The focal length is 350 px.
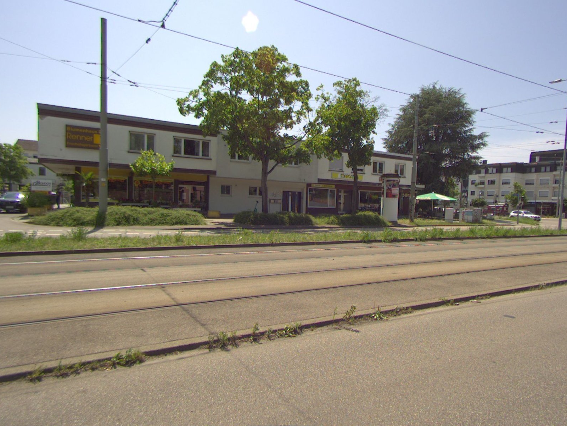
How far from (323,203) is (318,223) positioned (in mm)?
13587

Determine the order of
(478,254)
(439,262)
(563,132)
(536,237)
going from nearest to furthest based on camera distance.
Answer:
1. (439,262)
2. (478,254)
3. (536,237)
4. (563,132)

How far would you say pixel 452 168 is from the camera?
1973 inches

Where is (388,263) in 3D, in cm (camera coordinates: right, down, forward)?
(274, 127, 910)

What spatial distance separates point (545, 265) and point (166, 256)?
33.7ft

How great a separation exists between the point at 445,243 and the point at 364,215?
13166 millimetres

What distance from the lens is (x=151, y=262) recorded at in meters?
8.17

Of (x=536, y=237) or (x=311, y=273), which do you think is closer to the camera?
(x=311, y=273)

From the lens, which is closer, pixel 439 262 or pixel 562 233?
pixel 439 262

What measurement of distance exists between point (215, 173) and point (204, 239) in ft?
59.9

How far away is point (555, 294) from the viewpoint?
21.4 feet

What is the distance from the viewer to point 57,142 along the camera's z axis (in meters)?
23.5

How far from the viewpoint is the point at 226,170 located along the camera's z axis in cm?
2921

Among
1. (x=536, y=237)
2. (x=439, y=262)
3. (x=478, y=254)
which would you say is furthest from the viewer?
(x=536, y=237)

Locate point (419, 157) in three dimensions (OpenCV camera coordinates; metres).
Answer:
(19.70, -7.74, 50.31)

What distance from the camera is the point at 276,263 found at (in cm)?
848

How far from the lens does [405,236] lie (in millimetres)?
15208

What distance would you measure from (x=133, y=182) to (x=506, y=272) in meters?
26.1

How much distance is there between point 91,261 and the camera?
320 inches

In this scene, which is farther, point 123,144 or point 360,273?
point 123,144

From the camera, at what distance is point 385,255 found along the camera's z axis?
1039 cm

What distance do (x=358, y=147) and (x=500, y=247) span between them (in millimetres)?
14194

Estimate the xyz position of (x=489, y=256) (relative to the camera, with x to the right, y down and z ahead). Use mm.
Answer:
(6518, 1312, 10944)
